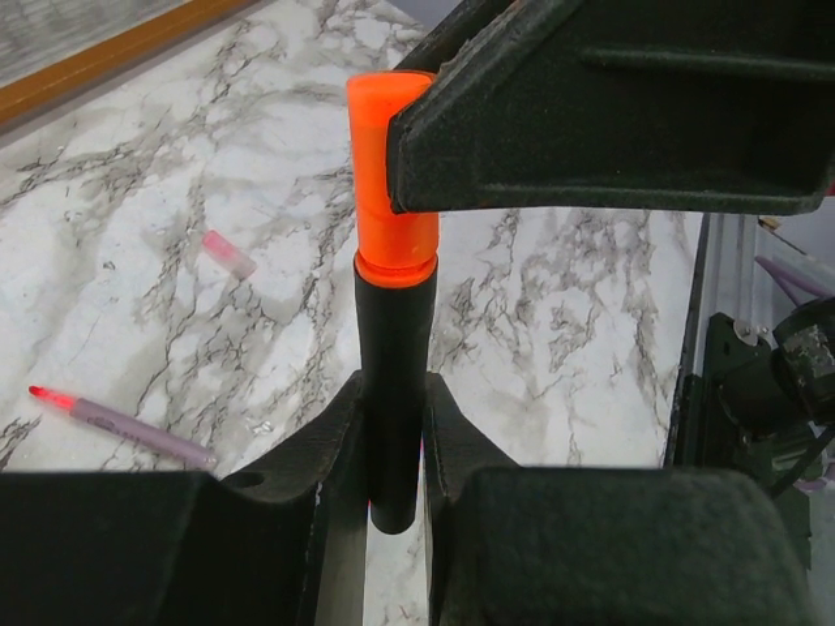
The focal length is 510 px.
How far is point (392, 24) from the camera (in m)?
0.576
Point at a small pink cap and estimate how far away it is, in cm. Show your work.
Pixel: (222, 251)
Edges: (203, 236), (250, 273)
Span in pixels = √((250 - 203)² + (273 - 236)²) = 60 px
Real span ≈ 4.1 cm
Depth = focal length · real span / span in pixels = 510 · 4.1 / 60 = 34.9 cm
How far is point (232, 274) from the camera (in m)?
0.355
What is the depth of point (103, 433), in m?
0.281
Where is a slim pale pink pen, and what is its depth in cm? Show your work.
Pixel: (82, 410)
Edges: (29, 387), (215, 463)
Span in pixels = √((215 - 29)² + (463 - 387)²) = 201 px
Real span ≈ 10.6 cm
Depth = focal length · real span / span in pixels = 510 · 10.6 / 201 = 26.9 cm
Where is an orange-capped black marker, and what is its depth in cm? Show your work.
Pixel: (395, 264)
Edges: (357, 303), (434, 300)
Span in pixels = √((434 - 357)² + (303 - 300)²) = 77 px
Real span ≈ 1.5 cm
Depth = focal length · real span / span in pixels = 510 · 1.5 / 77 = 9.9 cm
